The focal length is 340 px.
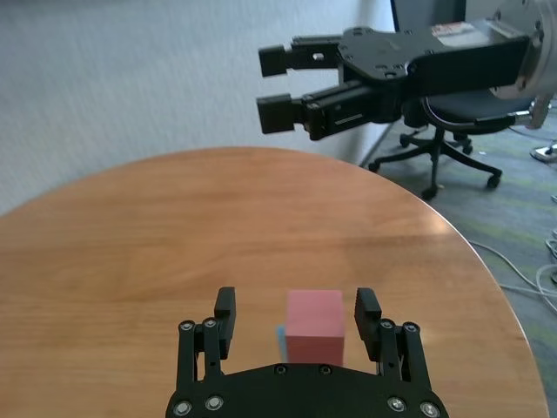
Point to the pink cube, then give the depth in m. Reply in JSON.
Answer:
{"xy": [315, 323], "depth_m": 0.173}

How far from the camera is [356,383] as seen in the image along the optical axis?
10.6 cm

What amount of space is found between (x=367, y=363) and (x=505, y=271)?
129.2 cm

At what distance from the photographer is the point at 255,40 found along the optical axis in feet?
2.71

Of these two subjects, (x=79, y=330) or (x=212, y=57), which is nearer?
(x=79, y=330)

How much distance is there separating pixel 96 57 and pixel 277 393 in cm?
56.0

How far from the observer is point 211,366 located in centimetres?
12.2

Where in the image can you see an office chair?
(453,131)

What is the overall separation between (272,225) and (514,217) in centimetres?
153.4

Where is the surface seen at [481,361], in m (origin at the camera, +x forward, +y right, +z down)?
(0.240, 0.147, 0.106)

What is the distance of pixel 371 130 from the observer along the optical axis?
1.96 metres

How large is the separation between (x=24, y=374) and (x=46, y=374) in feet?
0.06

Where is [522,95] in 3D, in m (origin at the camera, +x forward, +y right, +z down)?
(0.198, 0.145, -0.068)

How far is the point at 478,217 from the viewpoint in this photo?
4.976 ft

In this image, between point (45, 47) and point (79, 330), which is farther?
point (45, 47)

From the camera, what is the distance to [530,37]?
0.590 feet

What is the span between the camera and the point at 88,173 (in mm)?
540

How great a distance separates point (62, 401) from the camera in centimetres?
24.4

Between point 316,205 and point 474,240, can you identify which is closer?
point 316,205
